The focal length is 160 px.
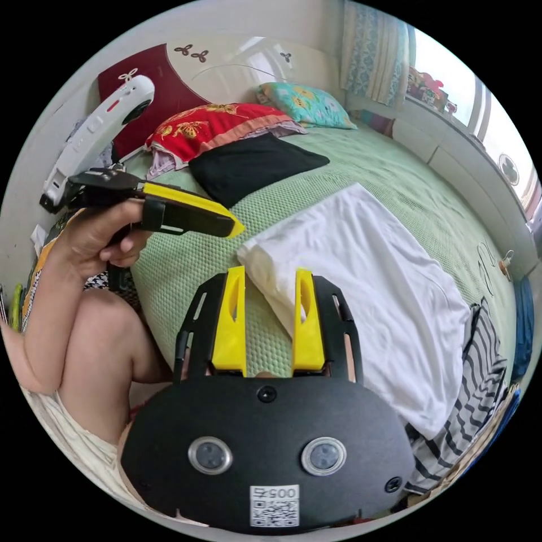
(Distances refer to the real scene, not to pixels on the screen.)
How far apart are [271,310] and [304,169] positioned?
33.0 centimetres

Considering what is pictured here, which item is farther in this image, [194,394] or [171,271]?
[171,271]

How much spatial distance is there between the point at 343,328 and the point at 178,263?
0.245 metres

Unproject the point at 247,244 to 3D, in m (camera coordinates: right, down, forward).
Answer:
(-0.036, -0.041, 0.218)

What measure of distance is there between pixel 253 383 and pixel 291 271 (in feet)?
0.508

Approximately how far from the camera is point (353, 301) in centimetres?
19.0

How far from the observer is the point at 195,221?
0.134m

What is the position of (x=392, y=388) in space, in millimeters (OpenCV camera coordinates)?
(161, 154, 141)

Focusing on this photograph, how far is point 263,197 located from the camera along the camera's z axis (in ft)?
0.885

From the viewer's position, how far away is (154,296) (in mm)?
207

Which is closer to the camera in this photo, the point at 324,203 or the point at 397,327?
the point at 397,327

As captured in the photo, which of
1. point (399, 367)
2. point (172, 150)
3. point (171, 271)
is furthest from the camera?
point (172, 150)

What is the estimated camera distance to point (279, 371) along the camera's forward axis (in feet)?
0.530

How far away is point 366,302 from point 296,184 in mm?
255

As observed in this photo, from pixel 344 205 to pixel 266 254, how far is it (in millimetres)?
190

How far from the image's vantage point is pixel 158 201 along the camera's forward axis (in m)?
0.104

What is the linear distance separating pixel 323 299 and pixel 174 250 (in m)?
0.250

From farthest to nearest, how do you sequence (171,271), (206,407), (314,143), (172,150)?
(314,143), (172,150), (171,271), (206,407)

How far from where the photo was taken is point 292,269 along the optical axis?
0.197 meters

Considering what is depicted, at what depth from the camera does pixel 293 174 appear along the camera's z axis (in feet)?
1.022

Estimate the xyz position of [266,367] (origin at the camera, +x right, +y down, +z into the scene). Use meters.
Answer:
(-0.007, 0.109, 0.164)

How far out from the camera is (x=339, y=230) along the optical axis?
9.32 inches

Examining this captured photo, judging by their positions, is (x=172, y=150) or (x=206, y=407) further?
(x=172, y=150)
